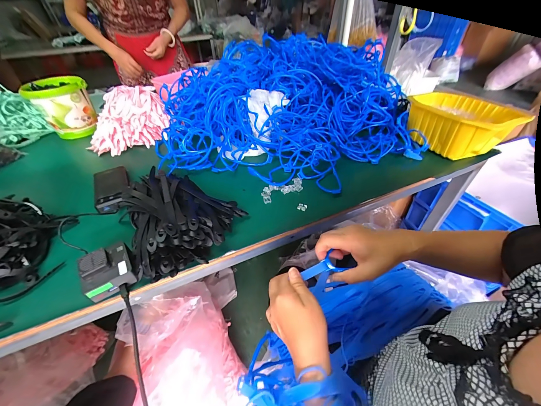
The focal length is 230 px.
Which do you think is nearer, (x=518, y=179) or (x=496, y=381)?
(x=496, y=381)

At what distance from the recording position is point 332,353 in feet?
1.308

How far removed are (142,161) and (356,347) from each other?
77.8 cm

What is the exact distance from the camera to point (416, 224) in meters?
1.040

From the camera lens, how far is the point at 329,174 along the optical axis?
1.910 ft

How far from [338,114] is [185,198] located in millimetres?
491

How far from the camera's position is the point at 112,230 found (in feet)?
1.607

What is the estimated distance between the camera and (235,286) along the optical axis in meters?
1.116

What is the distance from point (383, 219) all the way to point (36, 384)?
1.481m

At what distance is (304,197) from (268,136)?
0.246 m

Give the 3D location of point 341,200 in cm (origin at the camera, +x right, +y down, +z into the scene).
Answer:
(16.1, -0.6, 51.5)

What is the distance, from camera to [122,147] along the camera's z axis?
713mm

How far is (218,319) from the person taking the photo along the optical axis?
2.594 ft

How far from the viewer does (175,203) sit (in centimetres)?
42.8

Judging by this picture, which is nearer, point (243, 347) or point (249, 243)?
point (249, 243)

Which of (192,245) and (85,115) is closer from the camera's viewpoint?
(192,245)

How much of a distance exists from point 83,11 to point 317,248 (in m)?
1.547

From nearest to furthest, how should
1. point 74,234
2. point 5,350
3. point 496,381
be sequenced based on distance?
point 496,381 → point 5,350 → point 74,234

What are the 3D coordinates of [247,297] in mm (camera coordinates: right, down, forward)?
(-113, 458, 1110)

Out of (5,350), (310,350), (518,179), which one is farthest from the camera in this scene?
(518,179)

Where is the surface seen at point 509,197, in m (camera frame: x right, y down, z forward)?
(0.936, -0.022, 0.895)

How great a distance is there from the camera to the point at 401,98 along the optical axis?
78.2 centimetres

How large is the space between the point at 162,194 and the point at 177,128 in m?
0.355
